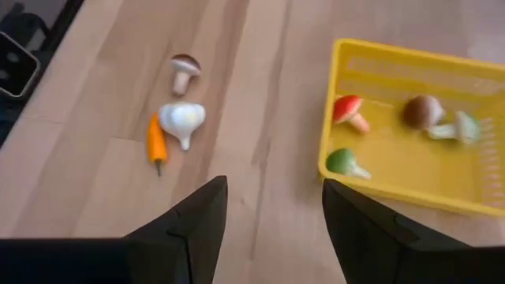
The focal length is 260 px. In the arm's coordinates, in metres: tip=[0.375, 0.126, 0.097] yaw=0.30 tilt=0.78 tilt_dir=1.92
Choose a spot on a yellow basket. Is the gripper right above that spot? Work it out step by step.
Yellow basket: at (437, 173)
Spot straight below the gripper: (273, 221)
Gap right in the picture ≈ 0.137 m
Gap up in the picture ≈ 0.036 m
Picture right, in the arm's axes = (cos(yaw), sin(yaw)) = (cos(0.30), sin(0.30)) = (0.955, 0.296)
Picture up, in the arm's axes = (-sin(yaw), cos(yaw)) = (-0.296, 0.955)
Move = gap right × picture right + gap up × picture up = 0.137 × (0.955, 0.296) + 0.036 × (-0.296, 0.955) = (0.120, 0.075) m
Target = tip + move = (0.375, 0.126) + (0.120, 0.075) = (0.495, 0.201) m
Length of the move = √(0.120² + 0.075²) = 0.142 m
Lined up (within 0.02 m)? 0.142 ≥ 0.02, so no
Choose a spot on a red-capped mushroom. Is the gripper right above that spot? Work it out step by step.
Red-capped mushroom: at (348, 103)
Spot straight below the gripper: (273, 221)
Gap right in the picture ≈ 0.062 m
Gap up in the picture ≈ 0.086 m
Picture right, in the arm's axes = (cos(yaw), sin(yaw)) = (cos(0.30), sin(0.30)) = (0.955, 0.296)
Picture up, in the arm's axes = (-sin(yaw), cos(yaw)) = (-0.296, 0.955)
Move = gap right × picture right + gap up × picture up = 0.062 × (0.955, 0.296) + 0.086 × (-0.296, 0.955) = (0.034, 0.100) m
Target = tip + move = (0.375, 0.126) + (0.034, 0.100) = (0.409, 0.226) m
Length of the move = √(0.034² + 0.100²) = 0.106 m
Lined up (within 0.02 m)? 0.106 ≥ 0.02, so no
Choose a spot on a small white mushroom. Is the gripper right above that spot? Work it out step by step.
Small white mushroom: at (185, 63)
Spot straight below the gripper: (273, 221)
Gap right in the picture ≈ -0.074 m
Gap up in the picture ≈ 0.129 m
Picture right, in the arm's axes = (cos(yaw), sin(yaw)) = (cos(0.30), sin(0.30)) = (0.955, 0.296)
Picture up, in the arm's axes = (-sin(yaw), cos(yaw)) = (-0.296, 0.955)
Move = gap right × picture right + gap up × picture up = -0.074 × (0.955, 0.296) + 0.129 × (-0.296, 0.955) = (-0.109, 0.101) m
Target = tip + move = (0.375, 0.126) + (-0.109, 0.101) = (0.266, 0.227) m
Length of the move = √((-0.109)² + 0.101²) = 0.149 m
Lined up (within 0.02 m)? 0.149 ≥ 0.02, so no
